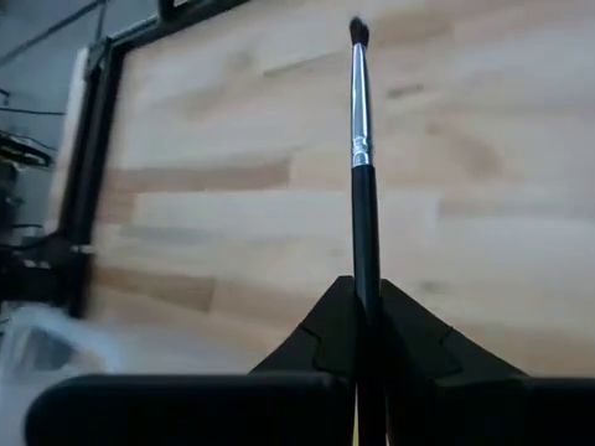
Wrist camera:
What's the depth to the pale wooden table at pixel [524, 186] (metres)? Approx. 0.256 m.
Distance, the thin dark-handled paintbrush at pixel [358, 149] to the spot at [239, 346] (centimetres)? Approx. 33.2 cm.
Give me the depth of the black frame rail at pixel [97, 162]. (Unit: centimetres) Approx. 62.9 cm.
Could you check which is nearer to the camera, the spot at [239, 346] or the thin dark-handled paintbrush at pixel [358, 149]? The thin dark-handled paintbrush at pixel [358, 149].
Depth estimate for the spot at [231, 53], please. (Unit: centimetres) Approx. 47.9 cm.
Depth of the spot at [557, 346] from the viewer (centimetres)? Approx. 23.1 cm.
